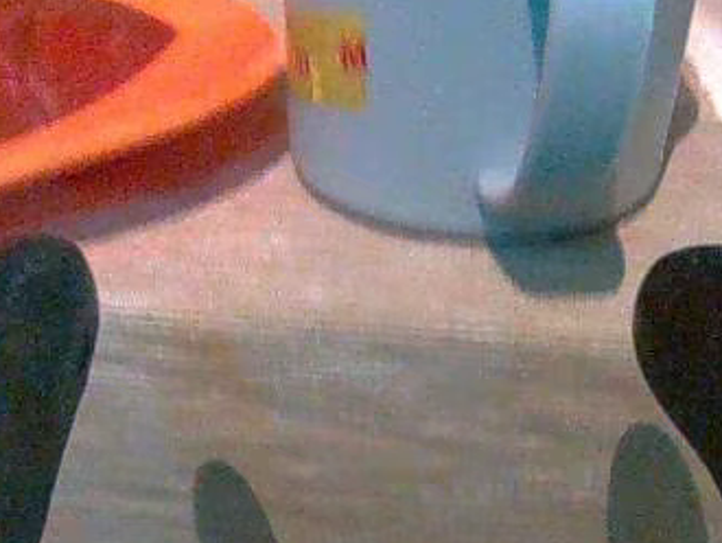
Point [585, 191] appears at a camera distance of 12.9 cm.
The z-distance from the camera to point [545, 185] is 12.8 cm.
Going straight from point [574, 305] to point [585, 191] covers 2.4 cm.
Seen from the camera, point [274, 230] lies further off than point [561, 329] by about 2.4 cm.
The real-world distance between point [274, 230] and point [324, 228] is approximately 0.9 cm.
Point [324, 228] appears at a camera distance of 16.5 cm.
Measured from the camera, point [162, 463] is 15.2 cm away.
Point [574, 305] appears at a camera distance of 14.5 cm.
